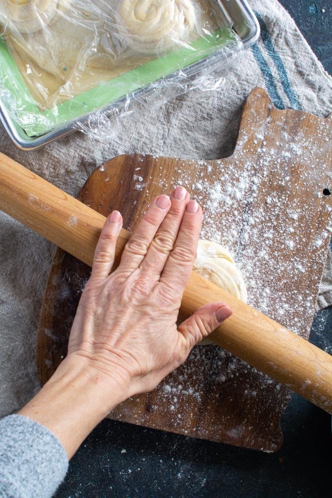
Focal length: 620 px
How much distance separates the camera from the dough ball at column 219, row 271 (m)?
0.523 metres
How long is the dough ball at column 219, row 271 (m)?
0.088 metres
